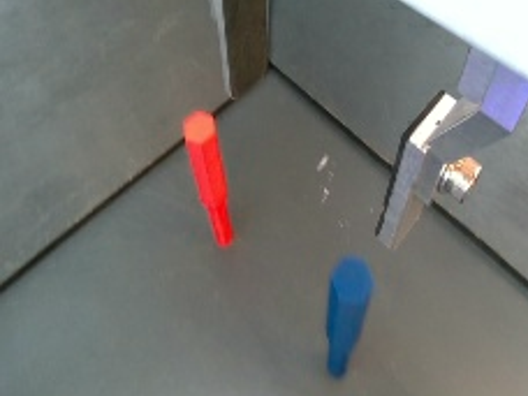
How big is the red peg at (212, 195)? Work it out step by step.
Real span ≈ 9.9 cm
Edge pixels: (196, 112), (222, 246)
Span in pixels = √((222 − 196)² + (246 − 112)²) = 136 px
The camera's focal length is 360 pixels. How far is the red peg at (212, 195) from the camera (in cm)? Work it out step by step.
Depth = focal length × real span / span in pixels = 360 × 9.9 / 136 = 26.2 cm
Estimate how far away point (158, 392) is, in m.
0.263
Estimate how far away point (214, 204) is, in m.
0.278
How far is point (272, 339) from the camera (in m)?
0.279
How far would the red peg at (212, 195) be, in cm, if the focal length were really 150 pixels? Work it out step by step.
Depth = focal length × real span / span in pixels = 150 × 9.9 / 136 = 10.9 cm
